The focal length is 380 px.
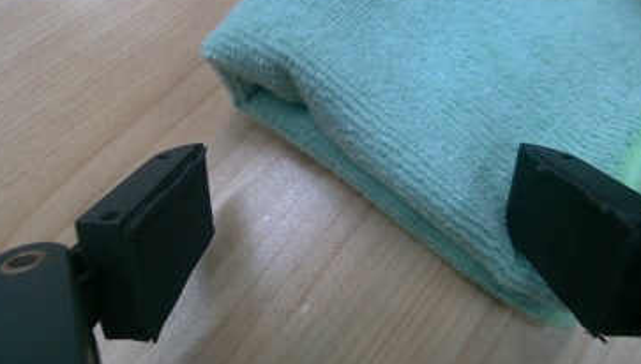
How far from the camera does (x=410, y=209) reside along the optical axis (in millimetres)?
108

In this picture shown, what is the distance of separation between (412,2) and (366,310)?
0.087m

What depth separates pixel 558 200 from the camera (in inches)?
2.94

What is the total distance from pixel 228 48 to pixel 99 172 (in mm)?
54

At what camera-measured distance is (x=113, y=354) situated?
0.101m

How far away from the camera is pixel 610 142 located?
0.098m

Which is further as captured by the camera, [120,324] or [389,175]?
[389,175]

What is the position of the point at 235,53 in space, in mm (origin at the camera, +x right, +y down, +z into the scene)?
(-24, -36, 108)

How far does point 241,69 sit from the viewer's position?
0.363 ft

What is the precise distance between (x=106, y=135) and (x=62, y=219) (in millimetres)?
28

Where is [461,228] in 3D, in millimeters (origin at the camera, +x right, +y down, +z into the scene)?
(36, 12, 95)

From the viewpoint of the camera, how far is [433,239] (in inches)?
4.19

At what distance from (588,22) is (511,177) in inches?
2.77

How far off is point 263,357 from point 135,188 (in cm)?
5.5

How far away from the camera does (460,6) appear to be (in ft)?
0.363

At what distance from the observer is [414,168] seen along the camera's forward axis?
0.331 feet

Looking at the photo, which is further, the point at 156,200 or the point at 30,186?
the point at 30,186

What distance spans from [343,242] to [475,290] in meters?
0.039

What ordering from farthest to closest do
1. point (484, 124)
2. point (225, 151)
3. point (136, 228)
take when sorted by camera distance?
1. point (225, 151)
2. point (484, 124)
3. point (136, 228)

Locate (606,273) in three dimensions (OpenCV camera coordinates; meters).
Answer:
(0.050, 0.016, 0.065)

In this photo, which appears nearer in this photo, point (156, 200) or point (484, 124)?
point (156, 200)

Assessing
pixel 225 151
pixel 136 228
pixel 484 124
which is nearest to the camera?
pixel 136 228

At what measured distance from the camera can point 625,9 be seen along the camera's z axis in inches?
4.85
